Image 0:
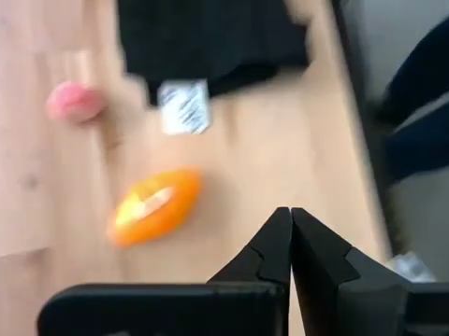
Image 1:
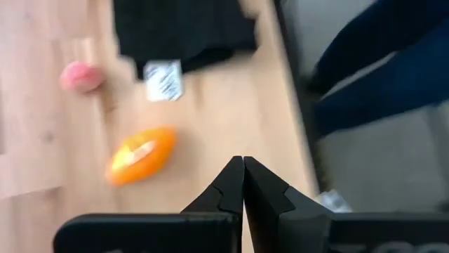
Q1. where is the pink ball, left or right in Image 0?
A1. left

